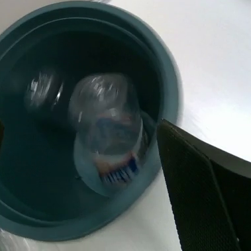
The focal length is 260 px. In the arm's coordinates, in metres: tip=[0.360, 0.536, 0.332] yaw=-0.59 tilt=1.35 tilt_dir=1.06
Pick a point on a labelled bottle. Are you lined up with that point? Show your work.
Labelled bottle: pixel (106, 125)
Going straight down, the gripper lands at: (156, 186)
Gap right in the picture ~ -0.024 m
Gap up in the picture ~ 0.044 m
Picture right, in the arm's axes = (cos(yaw), sin(yaw)) = (cos(-0.59), sin(-0.59)) = (0.831, -0.556)
Picture up, in the arm's axes = (-sin(yaw), cos(yaw)) = (0.556, 0.831)
Move = gap right * picture right + gap up * picture up = -0.024 * (0.831, -0.556) + 0.044 * (0.556, 0.831) = (0.005, 0.050) m
Goal = tip + move = (0.360, 0.536) + (0.005, 0.050) = (0.365, 0.586) m
Distance to move = sqrt(0.005**2 + 0.050**2) = 0.050 m
Lined up (within 0.02 m)? 0.050 >= 0.02, so no
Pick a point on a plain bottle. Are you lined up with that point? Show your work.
Plain bottle: pixel (42, 92)
Going straight down, the gripper lands at: (156, 186)
Gap right in the picture ~ -0.112 m
Gap up in the picture ~ 0.103 m
Picture right, in the arm's axes = (cos(yaw), sin(yaw)) = (cos(-0.59), sin(-0.59)) = (0.831, -0.556)
Picture up, in the arm's axes = (-sin(yaw), cos(yaw)) = (0.556, 0.831)
Move = gap right * picture right + gap up * picture up = -0.112 * (0.831, -0.556) + 0.103 * (0.556, 0.831) = (-0.036, 0.148) m
Goal = tip + move = (0.360, 0.536) + (-0.036, 0.148) = (0.324, 0.684) m
Distance to move = sqrt((-0.036)**2 + 0.148**2) = 0.152 m
Lined up (within 0.02 m)? 0.152 >= 0.02, so no
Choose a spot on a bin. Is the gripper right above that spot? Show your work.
Bin: pixel (69, 6)
Going straight down, the gripper lands at: (156, 186)
Gap right in the picture ~ -0.036 m
Gap up in the picture ~ 0.151 m
Picture right, in the arm's axes = (cos(yaw), sin(yaw)) = (cos(-0.59), sin(-0.59)) = (0.831, -0.556)
Picture up, in the arm's axes = (-sin(yaw), cos(yaw)) = (0.556, 0.831)
Move = gap right * picture right + gap up * picture up = -0.036 * (0.831, -0.556) + 0.151 * (0.556, 0.831) = (0.054, 0.145) m
Goal = tip + move = (0.360, 0.536) + (0.054, 0.145) = (0.414, 0.681) m
Distance to move = sqrt(0.054**2 + 0.145**2) = 0.155 m
Lined up (within 0.02 m)? 0.155 >= 0.02, so no
